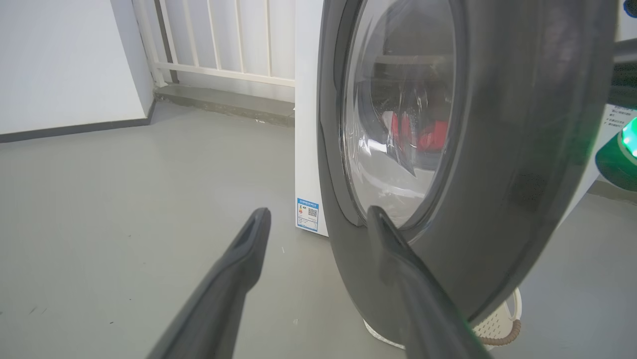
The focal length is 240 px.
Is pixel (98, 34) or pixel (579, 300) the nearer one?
Pixel (579, 300) is nearer.
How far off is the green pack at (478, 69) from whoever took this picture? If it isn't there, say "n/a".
n/a
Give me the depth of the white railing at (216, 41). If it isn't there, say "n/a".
142.4 cm.
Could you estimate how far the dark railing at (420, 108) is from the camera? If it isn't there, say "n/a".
n/a
